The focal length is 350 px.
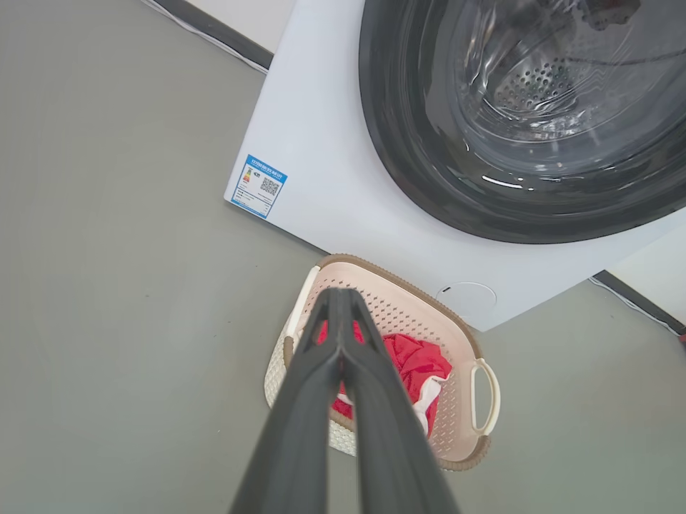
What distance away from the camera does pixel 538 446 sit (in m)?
0.71

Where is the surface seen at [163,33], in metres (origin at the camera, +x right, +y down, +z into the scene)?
(-0.477, -0.596, 0.947)

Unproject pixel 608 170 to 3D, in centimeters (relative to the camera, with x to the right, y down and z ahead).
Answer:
(36.1, -11.7, 47.2)

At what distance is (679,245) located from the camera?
4.037 ft

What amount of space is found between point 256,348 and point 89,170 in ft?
1.34

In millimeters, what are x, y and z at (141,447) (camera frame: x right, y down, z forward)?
(-235, 222, 397)

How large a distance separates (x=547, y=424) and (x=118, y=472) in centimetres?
81.9

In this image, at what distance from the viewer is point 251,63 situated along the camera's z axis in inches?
41.91

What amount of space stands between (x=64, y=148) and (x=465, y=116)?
0.64 meters

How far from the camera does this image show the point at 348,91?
1.535 ft

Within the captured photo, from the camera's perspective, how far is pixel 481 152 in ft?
1.63

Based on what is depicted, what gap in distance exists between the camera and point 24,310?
0.43m

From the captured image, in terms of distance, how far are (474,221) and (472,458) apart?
33.0 centimetres

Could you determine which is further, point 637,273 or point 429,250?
point 637,273

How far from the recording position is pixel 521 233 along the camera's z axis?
21.27 inches

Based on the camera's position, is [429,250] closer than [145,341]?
No

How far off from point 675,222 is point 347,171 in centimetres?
49.0

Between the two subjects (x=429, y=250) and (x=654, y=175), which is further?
(x=429, y=250)

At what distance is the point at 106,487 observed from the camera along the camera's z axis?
36.0 cm

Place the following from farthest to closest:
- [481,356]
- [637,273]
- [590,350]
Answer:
1. [637,273]
2. [590,350]
3. [481,356]

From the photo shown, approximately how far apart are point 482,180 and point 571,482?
670 millimetres

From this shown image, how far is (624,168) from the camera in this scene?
0.46 meters

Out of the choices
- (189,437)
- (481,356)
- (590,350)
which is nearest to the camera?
(189,437)
